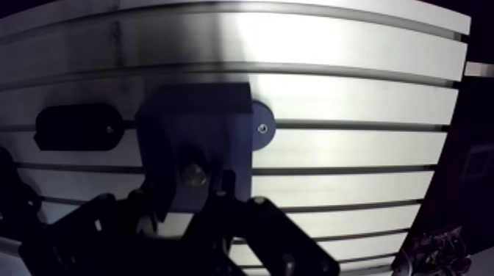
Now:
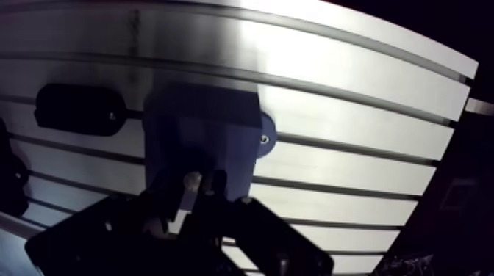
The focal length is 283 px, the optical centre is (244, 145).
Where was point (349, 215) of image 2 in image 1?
[365, 195]
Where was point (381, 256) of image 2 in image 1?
[406, 233]
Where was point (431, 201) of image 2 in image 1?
[449, 171]
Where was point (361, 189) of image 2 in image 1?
[373, 167]
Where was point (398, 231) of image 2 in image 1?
[419, 205]
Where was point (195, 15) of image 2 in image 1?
[174, 16]
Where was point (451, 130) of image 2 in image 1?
[456, 91]
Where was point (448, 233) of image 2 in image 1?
[472, 202]
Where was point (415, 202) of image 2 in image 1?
[431, 172]
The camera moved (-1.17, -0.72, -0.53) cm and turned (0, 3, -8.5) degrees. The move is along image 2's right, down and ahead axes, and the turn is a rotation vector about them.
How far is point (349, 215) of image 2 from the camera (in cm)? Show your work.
Same point in image 1: (365, 195)
Lens distortion: too large to triangulate
Depth by eye: about 30.0 cm
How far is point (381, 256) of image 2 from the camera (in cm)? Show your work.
Same point in image 1: (406, 233)
Lens distortion: too large to triangulate
Depth by eye: about 34.1 cm
